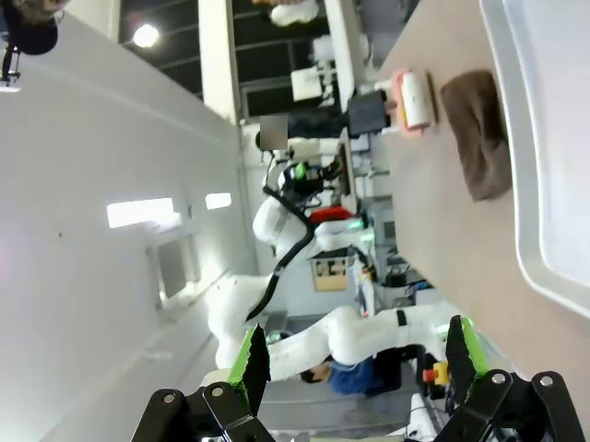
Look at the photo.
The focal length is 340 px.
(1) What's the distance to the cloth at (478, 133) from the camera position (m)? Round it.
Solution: about 0.4 m
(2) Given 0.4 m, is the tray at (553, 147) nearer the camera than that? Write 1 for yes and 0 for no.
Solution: 1
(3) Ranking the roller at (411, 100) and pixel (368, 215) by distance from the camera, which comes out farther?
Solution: pixel (368, 215)
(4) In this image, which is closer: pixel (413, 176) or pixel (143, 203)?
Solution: pixel (413, 176)
